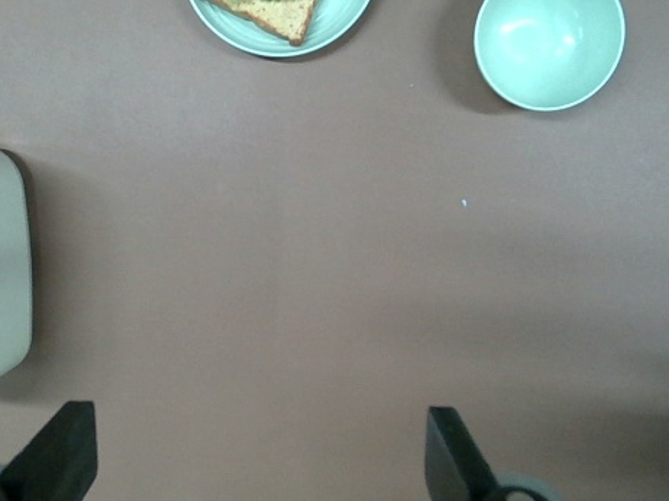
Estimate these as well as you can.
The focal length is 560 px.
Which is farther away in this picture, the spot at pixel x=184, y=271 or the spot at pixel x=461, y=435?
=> the spot at pixel x=184, y=271
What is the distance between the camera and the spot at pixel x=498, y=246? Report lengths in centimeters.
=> 60.2 centimeters
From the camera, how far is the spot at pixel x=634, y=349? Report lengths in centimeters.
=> 62.2 centimeters
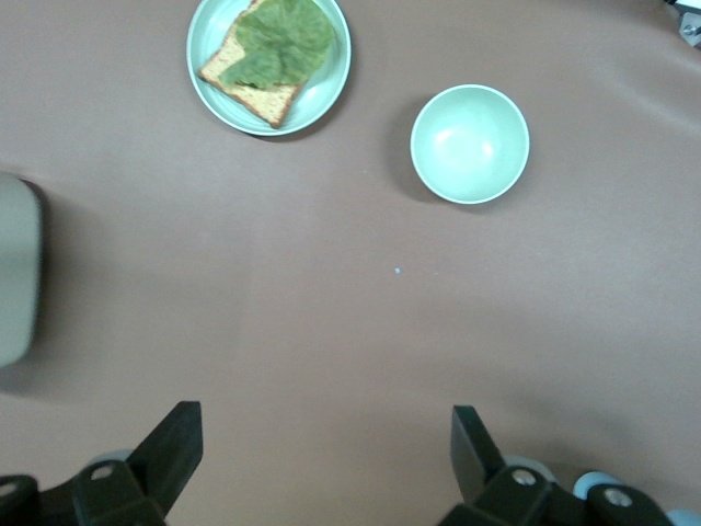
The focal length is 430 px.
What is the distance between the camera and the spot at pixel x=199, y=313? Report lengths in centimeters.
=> 56.2 centimeters
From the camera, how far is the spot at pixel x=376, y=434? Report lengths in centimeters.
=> 57.0 centimeters
